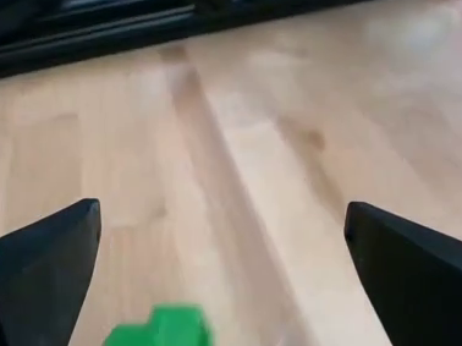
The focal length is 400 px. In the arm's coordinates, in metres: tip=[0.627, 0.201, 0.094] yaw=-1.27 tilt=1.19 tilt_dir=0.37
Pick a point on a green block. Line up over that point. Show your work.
Green block: pixel (158, 339)
Going straight down, the gripper lands at: (251, 341)
Gap right in the picture: about -0.033 m
Gap up in the picture: about -0.010 m
Picture right, in the arm's axes = (cos(yaw), sin(yaw)) = (cos(-1.27), sin(-1.27)) = (0.296, -0.955)
Picture up, in the arm's axes = (-sin(yaw), cos(yaw)) = (0.955, 0.296)
Move = gap right * picture right + gap up * picture up = -0.033 * (0.296, -0.955) + (-0.010) * (0.955, 0.296) = (-0.019, 0.029) m
Goal = tip + move = (0.627, 0.201) + (-0.019, 0.029) = (0.608, 0.230) m
Length of the move = sqrt((-0.019)^2 + 0.029^2) = 0.035 m
Lined up already (within 0.02 m)? 0.035 >= 0.02, so no
